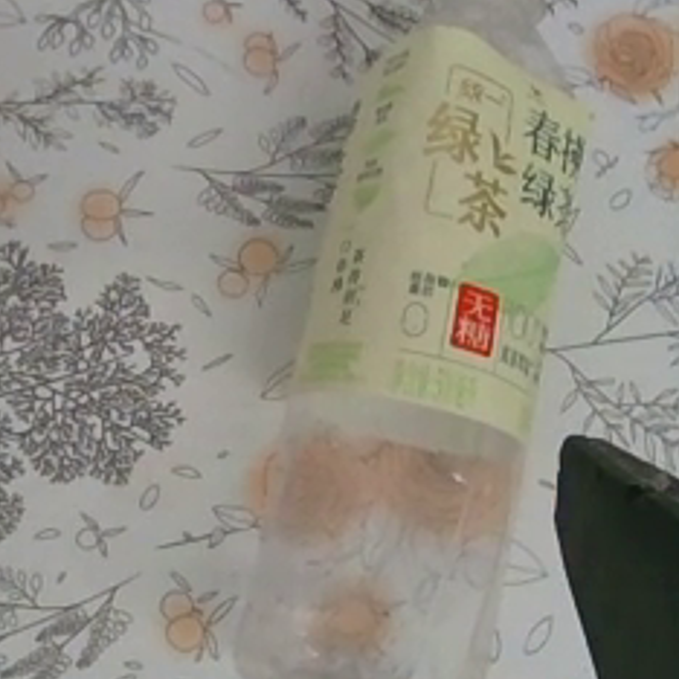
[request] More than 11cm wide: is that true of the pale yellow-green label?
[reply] no
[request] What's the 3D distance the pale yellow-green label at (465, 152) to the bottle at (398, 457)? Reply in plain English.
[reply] That's roughly 7.8cm.
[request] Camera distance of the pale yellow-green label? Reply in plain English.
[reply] Close to 28.4cm.
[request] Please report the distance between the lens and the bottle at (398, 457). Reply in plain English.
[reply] Maybe 26.8cm.
